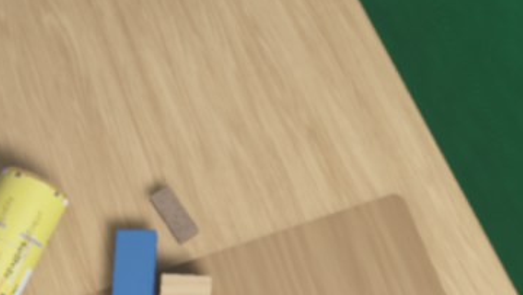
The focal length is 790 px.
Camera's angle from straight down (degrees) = 20°
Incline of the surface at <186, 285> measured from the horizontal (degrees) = 0°
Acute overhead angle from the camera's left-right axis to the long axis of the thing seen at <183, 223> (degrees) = 54°
